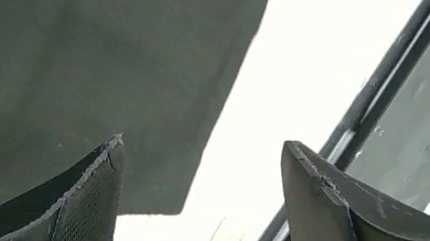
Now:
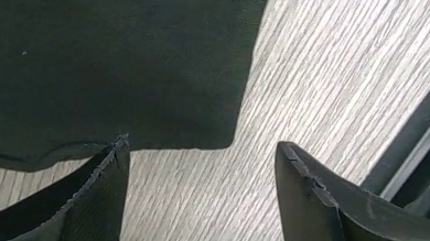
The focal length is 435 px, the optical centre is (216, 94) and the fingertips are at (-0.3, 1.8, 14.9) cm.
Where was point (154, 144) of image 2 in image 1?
[134, 209]
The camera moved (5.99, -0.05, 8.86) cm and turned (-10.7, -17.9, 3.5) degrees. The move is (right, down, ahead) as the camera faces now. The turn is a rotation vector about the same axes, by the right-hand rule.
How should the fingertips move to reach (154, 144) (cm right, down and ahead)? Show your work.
In image 1: (134, 209)
Lens distortion: small
With the camera's turn undone = (134, 209) rotated by (10.7, 17.9, -3.5) degrees = (276, 125)
Parallax in x = 276 - 154 = 122 px
Pixels from centre = 276 - 216 = 60 px
Depth = (focal length * move right - pixels from centre * move ahead) / parallax = (435 * 5.99 - 60 * 8.86) / 122 = (2605.65 - 531.6) / 122 = 2074.05 / 122 = 17.0 cm
Right of the camera = (x - centre x) * depth / focal length = (154 - 216) * 17.0 / 435 = -2.4 cm
Down from the camera = (y - centre y) * depth / focal length = (144 - 94) * 17.0 / 435 = 2.0 cm
From the fingertips = (right, down, depth) - fingertips = (-2.4, 2.0, 17.0) - (-0.3, 1.8, 14.9) = (-2.1, 0.2, 2.1) cm
Between the fingers? maybe
